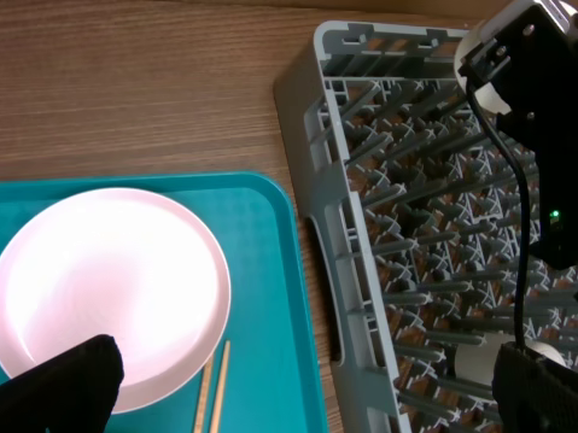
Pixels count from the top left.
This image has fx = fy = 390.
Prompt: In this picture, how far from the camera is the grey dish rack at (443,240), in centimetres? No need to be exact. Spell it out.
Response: forty-seven centimetres

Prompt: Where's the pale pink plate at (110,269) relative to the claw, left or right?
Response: left

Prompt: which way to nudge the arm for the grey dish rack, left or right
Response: right

